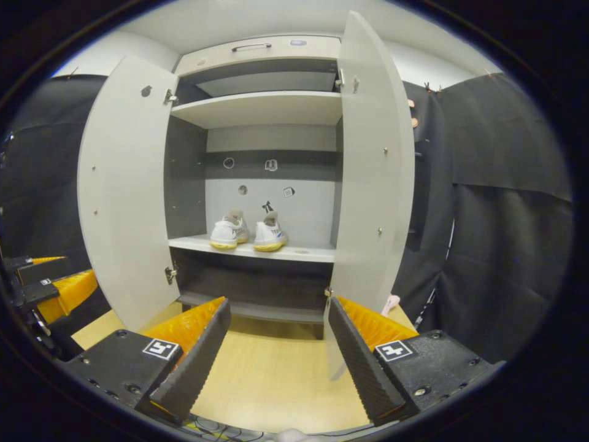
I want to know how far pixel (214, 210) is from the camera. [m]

Approximately 0.727 m.

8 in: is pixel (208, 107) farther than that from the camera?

yes

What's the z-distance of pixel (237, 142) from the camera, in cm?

Around 66.2 cm.

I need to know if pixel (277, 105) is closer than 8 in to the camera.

no

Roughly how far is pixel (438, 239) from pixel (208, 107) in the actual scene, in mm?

Looks like 1279 mm.

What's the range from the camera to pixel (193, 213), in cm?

Depth: 62.2 cm.

